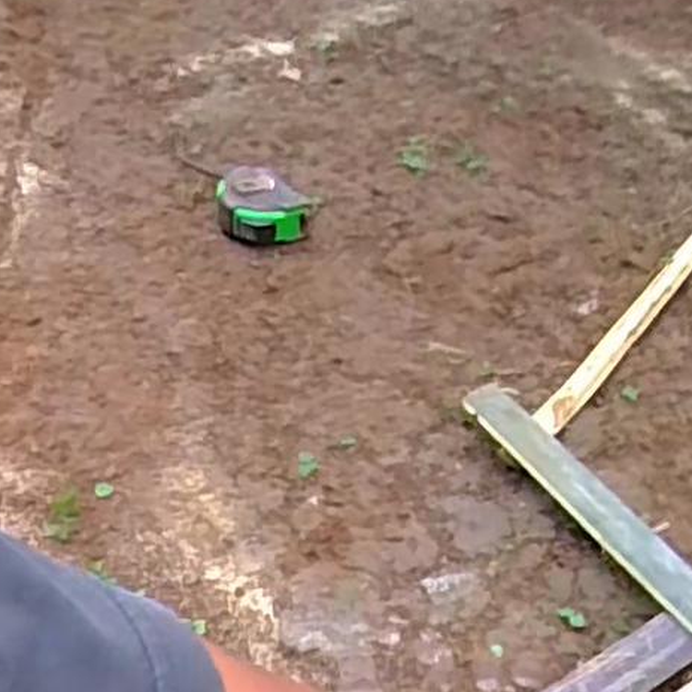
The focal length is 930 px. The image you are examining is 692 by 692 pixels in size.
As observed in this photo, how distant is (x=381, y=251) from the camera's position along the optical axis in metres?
0.84

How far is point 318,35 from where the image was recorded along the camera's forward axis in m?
1.11

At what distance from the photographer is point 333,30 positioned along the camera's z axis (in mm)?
1117

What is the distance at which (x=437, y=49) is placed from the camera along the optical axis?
108.3cm

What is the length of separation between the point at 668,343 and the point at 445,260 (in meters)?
0.20

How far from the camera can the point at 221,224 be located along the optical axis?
32.73 inches

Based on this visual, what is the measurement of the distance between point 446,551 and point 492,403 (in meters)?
0.12

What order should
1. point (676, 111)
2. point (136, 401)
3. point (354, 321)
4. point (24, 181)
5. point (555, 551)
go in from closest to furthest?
point (555, 551)
point (136, 401)
point (354, 321)
point (24, 181)
point (676, 111)

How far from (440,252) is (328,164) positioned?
0.498 ft

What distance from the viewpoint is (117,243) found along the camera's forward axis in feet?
2.69

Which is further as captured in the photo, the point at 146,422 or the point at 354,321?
the point at 354,321

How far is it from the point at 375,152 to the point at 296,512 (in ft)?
1.46

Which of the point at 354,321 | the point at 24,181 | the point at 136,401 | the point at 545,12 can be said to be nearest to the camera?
the point at 136,401

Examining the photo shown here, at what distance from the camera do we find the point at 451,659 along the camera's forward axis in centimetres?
54.9

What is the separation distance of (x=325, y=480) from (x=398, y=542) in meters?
0.07

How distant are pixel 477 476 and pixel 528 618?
0.11m

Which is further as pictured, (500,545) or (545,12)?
(545,12)

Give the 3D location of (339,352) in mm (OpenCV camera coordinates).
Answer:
(-6, 7, 746)

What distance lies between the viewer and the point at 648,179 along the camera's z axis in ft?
3.16

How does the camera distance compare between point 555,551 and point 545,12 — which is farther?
point 545,12

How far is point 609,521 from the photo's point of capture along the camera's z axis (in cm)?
59.2

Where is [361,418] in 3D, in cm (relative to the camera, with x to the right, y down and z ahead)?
(1.1, 5.5, 69.0)

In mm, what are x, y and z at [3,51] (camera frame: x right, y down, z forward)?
(-376, -318, 1048)
